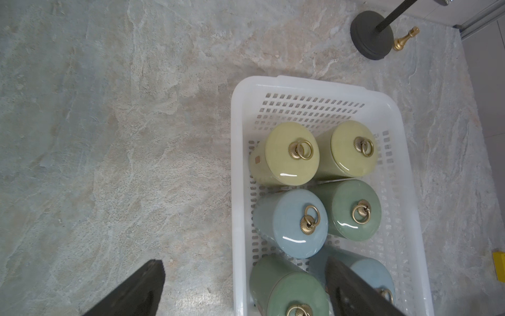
Input: Based on the photo, which is farther from the gripper's fingertips: the grey-blue tea canister seen at <290, 217> or the green canister seen at <349, 199>?
Output: green canister
Input: Left or right in the image: which way should the basket seen at <271, 101> be moved to line up with the gripper?
Output: left
Input: Answer down or up: on screen, which way is the green canister seen at <349, 199> from the basket seen at <271, 101>?
Output: down
